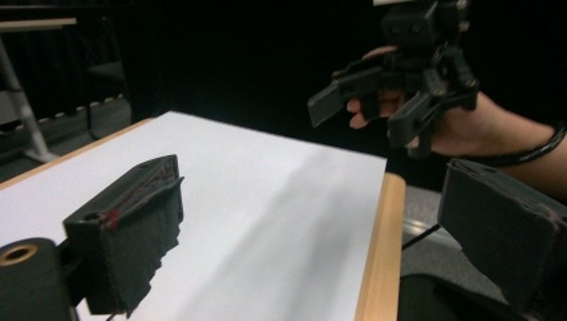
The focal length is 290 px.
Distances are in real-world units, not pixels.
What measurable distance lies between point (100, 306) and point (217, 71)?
4.493ft

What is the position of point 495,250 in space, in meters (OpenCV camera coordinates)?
(0.052, 0.022, 0.071)

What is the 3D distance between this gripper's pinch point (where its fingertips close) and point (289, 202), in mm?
318

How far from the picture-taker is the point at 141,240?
2.82 inches

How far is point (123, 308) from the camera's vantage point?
0.066 m

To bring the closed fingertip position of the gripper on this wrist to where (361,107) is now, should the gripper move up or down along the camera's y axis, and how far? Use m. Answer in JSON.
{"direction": "up", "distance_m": 0.060}

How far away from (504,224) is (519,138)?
0.299m

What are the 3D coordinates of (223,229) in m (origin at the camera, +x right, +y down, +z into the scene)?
(-0.076, 0.087, 0.371)

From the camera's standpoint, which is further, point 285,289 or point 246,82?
point 246,82

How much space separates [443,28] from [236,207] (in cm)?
31.5

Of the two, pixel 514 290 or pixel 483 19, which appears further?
pixel 483 19

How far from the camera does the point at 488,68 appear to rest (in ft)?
3.089

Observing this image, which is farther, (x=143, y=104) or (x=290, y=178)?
(x=143, y=104)

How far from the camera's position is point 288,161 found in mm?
527

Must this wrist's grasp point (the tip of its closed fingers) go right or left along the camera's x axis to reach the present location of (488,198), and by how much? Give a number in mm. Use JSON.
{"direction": "right", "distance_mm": 42}

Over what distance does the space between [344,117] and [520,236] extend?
1165mm

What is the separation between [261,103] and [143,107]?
0.664 meters

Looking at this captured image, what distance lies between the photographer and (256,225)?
0.381m

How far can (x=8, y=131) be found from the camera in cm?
185.0

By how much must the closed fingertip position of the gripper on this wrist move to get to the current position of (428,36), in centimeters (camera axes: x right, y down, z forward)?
(11.0, -11.0, 12.4)

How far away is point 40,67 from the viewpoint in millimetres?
1867

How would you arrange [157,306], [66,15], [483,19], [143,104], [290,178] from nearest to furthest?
[157,306] < [290,178] < [483,19] < [66,15] < [143,104]

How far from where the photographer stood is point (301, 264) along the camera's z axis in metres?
0.331

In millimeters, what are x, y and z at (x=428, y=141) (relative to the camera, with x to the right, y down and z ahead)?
(150, -21, 300)

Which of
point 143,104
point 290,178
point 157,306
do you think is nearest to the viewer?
point 157,306

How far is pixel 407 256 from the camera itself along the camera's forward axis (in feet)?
4.002

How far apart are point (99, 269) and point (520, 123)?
371 millimetres
